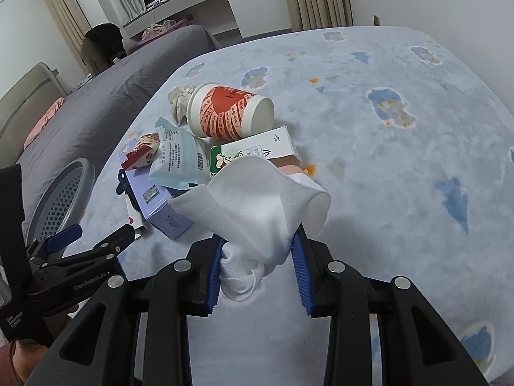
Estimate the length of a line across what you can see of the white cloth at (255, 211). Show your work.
Real span: about 5.5 cm
Edge pixels: (226, 165), (285, 258)
Apparent span = sqrt((285 - 226)^2 + (258 - 165)^2) = 110 px
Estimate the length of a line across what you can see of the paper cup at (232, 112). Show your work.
Real span: about 9.9 cm
Edge pixels: (187, 107), (273, 118)
Apparent span = sqrt((273 - 187)^2 + (118 - 107)^2) = 87 px
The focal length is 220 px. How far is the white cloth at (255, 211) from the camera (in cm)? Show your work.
Distance = focal length * real span / apparent span = 220 * 5.5 / 110 = 11.0 cm
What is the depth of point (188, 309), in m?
0.063
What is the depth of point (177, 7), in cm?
179.8
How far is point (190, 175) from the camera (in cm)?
20.6
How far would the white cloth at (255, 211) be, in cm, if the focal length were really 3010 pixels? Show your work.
Distance = focal length * real span / apparent span = 3010 * 5.5 / 110 = 150.5 cm
